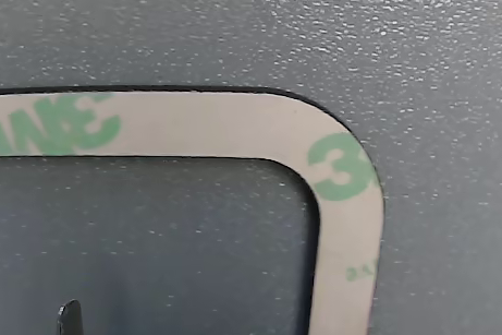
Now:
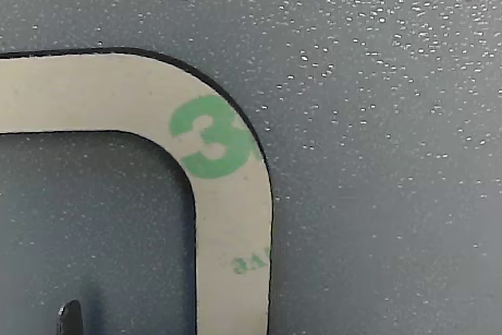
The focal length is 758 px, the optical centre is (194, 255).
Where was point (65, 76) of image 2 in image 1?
[223, 110]
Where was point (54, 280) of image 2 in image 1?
[185, 285]
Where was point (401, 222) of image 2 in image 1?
[474, 238]
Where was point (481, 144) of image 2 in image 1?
out of view
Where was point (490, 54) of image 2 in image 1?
out of view
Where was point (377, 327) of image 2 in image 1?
[448, 325]
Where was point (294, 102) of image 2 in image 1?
[400, 139]
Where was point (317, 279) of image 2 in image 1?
[406, 285]
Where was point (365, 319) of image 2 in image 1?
[440, 317]
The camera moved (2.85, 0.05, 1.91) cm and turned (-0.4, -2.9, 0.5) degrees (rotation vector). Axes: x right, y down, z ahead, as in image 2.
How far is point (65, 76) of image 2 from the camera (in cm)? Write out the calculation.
Match in image 1: (223, 110)
Lens distortion: too large to triangulate
Depth by eye ≈ 10.1 cm
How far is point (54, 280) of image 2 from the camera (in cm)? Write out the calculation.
Match in image 1: (185, 285)
Lens distortion: small
With the camera's turn undone = (185, 285) rotated by (0.4, 2.9, -0.5) degrees = (224, 280)
Shift in x = 224 − 54 = 170 px
Pixels from centre = 224 − 194 = 30 px
Depth = (focal length × move right − pixels from centre × move ahead) / shift = (758 × 2.85 − 30 × 1.91) / 170 = (2160.3 − 57.3) / 170 = 2103 / 170 = 12.4 cm
